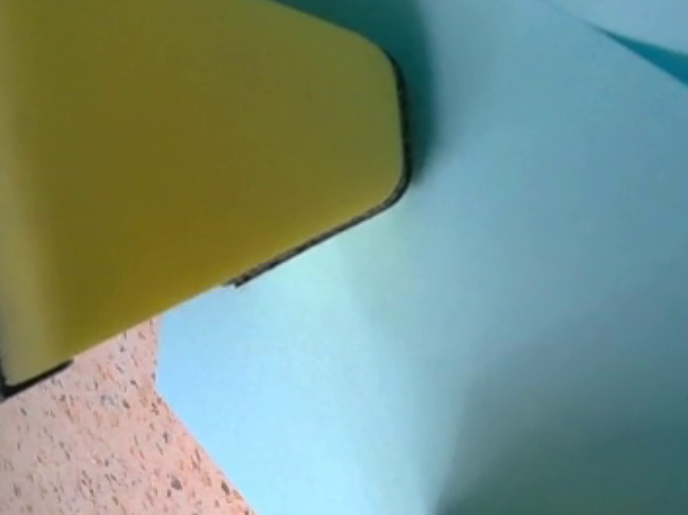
Question: is the point at 280,317 nearer to camera compared to the point at 502,418
Return a boolean.
Answer: False

Question: is the point at 352,376 nearer to camera compared to the point at 313,102
Return a boolean.
Answer: False

Question: is the point at 504,144 nearer to camera compared to the point at 391,358
Return a boolean.
Answer: True

Question: how far between the point at 280,317 and the point at 414,315
Answer: About 2.8 centimeters

Question: Calculate the distance from the point at 391,358 to the point at 352,376.
Answer: About 0.9 centimeters

Question: I'd like the distance from the camera to the point at 414,315.
Answer: About 8.6 centimeters

Question: Now find how far the point at 313,102 is from the point at 502,418.
Answer: About 3.8 centimeters

